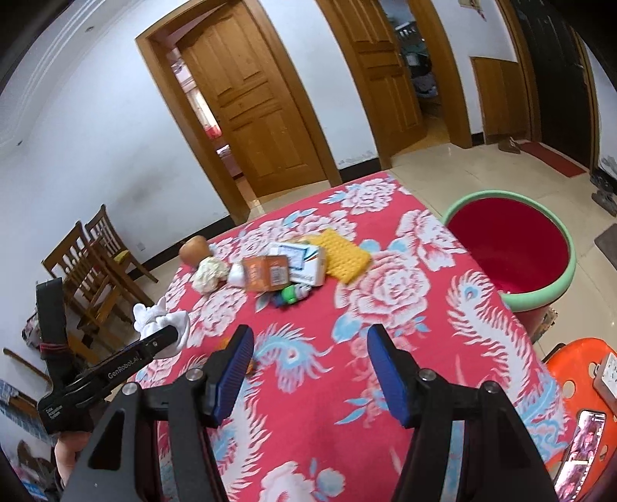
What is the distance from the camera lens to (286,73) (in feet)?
4.12

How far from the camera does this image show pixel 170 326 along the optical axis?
8.35 inches

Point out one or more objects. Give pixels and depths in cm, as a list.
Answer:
- counter (308,399): 19.8 cm
- red bin (513,247): 34.3 cm

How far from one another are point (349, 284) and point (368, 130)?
1.71 metres

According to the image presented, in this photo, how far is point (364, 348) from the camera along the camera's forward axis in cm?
21.7

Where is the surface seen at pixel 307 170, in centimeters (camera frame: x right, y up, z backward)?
(-1.6, 86.3, -197.3)

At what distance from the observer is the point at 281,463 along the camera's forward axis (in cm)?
15.5

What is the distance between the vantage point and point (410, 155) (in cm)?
183.0

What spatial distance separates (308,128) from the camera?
160.6 centimetres

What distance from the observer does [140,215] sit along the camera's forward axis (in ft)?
5.91

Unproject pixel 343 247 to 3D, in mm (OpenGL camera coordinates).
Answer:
(44, 28, -307)

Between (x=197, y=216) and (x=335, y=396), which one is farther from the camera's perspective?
(x=197, y=216)

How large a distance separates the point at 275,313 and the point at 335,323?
0.08m

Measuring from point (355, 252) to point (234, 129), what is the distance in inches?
83.27

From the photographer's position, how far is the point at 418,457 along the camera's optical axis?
1.64 inches

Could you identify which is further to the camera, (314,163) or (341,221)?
(314,163)

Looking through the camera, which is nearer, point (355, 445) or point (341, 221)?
point (355, 445)

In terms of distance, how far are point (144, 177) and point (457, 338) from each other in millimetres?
2278
